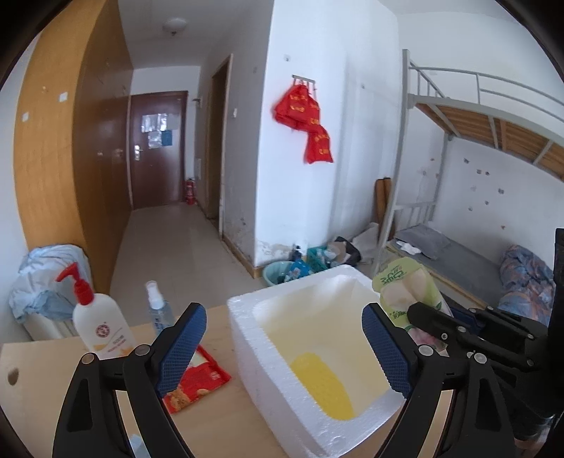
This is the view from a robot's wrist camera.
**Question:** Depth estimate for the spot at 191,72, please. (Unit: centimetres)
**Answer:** 256.1 centimetres

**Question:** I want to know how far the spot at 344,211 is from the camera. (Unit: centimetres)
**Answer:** 201.0 centimetres

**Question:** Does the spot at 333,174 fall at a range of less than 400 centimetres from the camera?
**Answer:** Yes

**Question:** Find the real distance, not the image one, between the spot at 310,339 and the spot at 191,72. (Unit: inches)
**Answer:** 163.4 inches

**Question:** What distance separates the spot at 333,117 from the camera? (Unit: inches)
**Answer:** 58.7 inches

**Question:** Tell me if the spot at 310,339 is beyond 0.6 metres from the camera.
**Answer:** No

